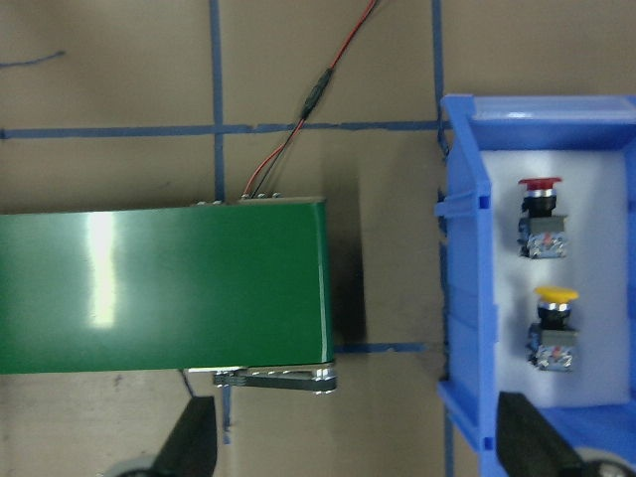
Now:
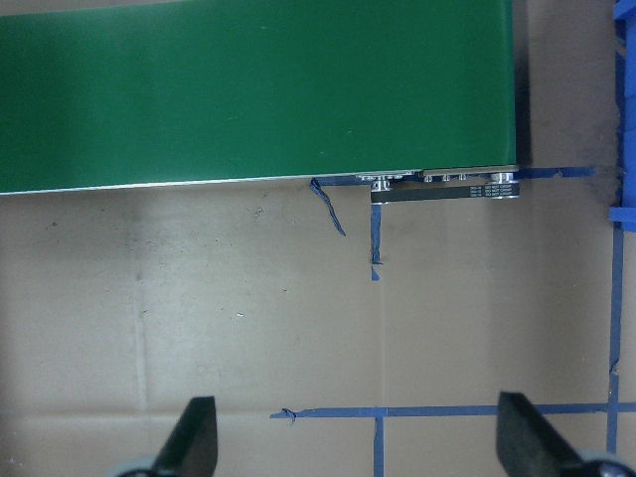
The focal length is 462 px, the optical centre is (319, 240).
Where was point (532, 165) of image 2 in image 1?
[367, 340]
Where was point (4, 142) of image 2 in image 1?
out of view
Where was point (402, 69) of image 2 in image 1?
[229, 277]
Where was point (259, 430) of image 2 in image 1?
out of view
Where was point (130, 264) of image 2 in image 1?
out of view
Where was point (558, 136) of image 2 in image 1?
[391, 316]
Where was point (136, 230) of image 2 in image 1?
[4, 394]
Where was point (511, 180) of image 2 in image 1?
[327, 376]
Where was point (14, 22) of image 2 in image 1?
out of view
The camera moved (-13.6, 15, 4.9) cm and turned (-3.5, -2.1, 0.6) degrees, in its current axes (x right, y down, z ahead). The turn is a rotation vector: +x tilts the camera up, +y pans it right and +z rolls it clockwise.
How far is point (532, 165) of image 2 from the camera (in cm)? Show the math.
Match in image 1: (367, 340)
Lens distortion: small
With the camera's turn undone = (367, 340) rotated by (3.5, 2.1, -0.6) degrees = (384, 311)
Parallax in x = 384 - 532 = -148 px
Pixels from centre = 384 - 319 = 65 px
Depth = (focal length * move right - pixels from centre * move ahead) / parallax = (462 * (-13.6) - 65 * 4.9) / (-148) = (-6283.2 - 318.5) / (-148) = -6601.7 / (-148) = 44.6 cm
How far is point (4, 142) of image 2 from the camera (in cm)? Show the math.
Match in image 1: out of view, so can't triangulate
Depth: about 39.8 cm
